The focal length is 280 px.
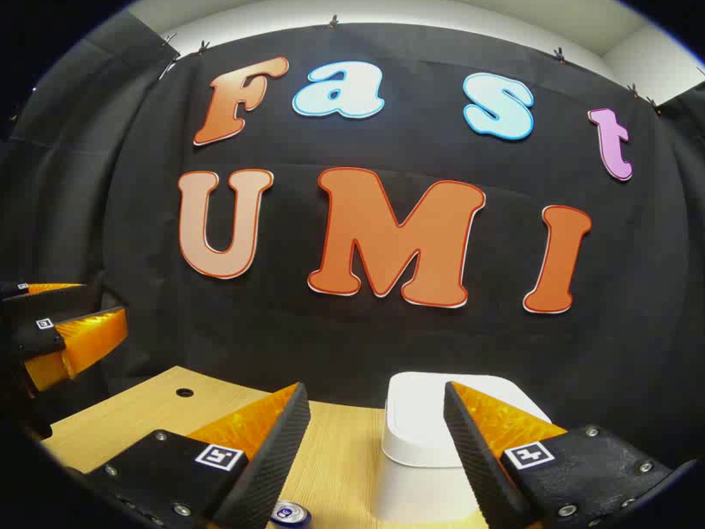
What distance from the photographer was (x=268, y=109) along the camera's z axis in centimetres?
62.0

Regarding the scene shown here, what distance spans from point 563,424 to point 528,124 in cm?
104.7

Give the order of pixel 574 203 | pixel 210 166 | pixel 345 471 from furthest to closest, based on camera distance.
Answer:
pixel 210 166, pixel 574 203, pixel 345 471

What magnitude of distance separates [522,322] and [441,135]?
562mm

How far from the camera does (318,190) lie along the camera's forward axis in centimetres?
60.2

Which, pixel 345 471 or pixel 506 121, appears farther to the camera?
pixel 506 121

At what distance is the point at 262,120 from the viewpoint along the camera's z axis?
622 mm

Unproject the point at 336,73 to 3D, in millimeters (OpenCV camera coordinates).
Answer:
(-57, -607, 600)

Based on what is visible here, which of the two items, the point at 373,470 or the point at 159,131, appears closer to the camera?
the point at 373,470

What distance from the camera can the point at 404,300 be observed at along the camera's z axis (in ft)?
1.982

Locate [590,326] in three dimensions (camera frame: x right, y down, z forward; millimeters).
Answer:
(690, 207, 566)

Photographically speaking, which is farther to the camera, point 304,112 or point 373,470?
point 304,112

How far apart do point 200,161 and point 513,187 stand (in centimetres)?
82.9

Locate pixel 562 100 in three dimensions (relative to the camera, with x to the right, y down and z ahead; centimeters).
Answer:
(63.0, -58.2, 51.4)

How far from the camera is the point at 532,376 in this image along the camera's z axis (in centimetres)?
61.1

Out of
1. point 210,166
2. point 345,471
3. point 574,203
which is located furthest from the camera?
point 210,166

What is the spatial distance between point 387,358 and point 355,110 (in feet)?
2.288

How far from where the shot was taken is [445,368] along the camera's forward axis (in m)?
0.621

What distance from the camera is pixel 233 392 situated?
64.7 cm

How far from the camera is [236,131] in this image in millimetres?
636

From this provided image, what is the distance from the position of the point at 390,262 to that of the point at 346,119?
1.346 ft

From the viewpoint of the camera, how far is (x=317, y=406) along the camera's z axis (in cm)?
65.0

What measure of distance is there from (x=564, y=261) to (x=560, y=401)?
1.675 ft
